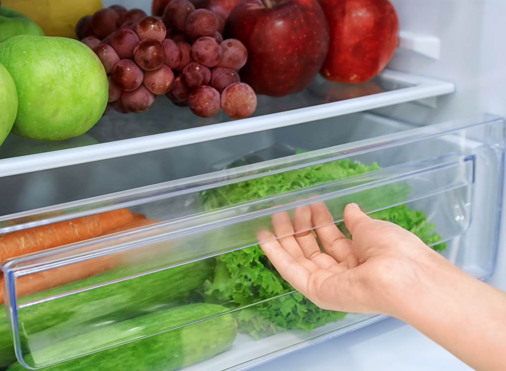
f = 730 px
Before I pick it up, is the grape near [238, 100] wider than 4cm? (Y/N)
N

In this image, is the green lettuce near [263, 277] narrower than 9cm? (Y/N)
N

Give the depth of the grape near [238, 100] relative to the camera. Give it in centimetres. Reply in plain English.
Looks like 53.4cm.

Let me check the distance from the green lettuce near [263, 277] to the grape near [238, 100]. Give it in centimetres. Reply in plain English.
Looks like 13.0cm.

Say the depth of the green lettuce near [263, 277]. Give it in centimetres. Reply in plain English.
That's 52.0cm.

